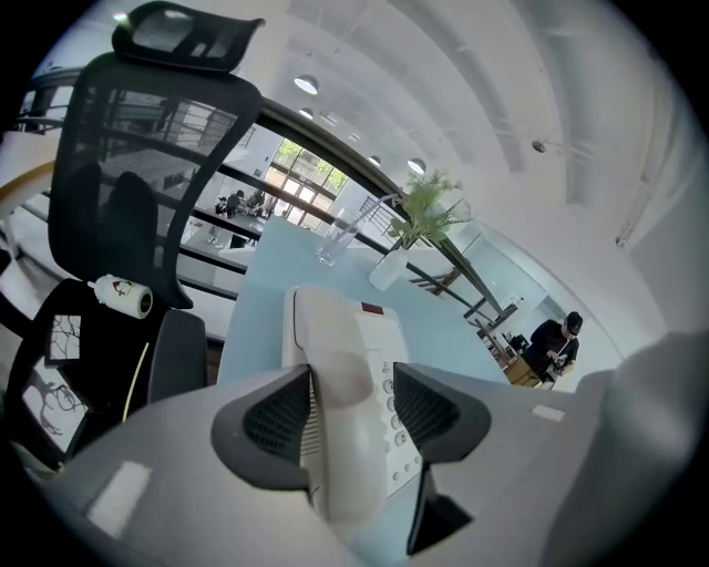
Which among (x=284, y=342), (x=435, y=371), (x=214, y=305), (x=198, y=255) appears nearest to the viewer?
(x=435, y=371)

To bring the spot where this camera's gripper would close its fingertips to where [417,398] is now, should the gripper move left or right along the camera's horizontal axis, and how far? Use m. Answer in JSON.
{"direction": "right", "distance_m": 0.021}

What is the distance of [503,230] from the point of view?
8.584ft

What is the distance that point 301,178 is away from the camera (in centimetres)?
557.8

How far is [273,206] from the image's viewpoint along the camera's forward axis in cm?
531.3

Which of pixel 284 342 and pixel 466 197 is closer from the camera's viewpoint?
pixel 284 342

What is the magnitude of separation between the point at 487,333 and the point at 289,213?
6310 millimetres

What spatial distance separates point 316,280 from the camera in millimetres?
312

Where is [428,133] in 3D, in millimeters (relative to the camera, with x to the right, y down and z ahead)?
(1965, -3970, 3351)

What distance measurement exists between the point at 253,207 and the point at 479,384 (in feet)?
22.422

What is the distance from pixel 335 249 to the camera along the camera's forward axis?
1.223ft

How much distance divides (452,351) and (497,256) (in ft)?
15.867

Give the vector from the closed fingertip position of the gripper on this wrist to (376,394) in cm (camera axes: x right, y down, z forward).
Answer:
(1.3, 5.4, 3.1)

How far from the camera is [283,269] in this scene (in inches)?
10.95

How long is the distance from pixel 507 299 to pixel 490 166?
333.0 cm

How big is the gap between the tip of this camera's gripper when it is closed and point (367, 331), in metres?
0.074

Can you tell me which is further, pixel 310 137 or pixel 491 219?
pixel 491 219

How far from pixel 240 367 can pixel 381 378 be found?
5.54 inches

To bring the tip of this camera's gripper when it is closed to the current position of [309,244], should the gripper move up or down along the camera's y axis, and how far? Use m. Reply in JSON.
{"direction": "up", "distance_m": 0.150}

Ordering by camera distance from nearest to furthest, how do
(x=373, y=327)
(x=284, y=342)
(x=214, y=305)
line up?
(x=284, y=342) < (x=373, y=327) < (x=214, y=305)

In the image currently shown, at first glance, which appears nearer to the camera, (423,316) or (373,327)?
(373,327)

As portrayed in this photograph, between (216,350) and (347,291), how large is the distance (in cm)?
83.2

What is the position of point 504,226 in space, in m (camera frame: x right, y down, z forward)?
(3.030, -1.129, 2.606)

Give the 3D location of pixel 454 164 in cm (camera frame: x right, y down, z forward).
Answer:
(283.3, -333.3, 371.8)

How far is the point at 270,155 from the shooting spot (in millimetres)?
4678

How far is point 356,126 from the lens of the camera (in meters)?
4.243

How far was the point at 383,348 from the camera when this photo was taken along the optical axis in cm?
18.5
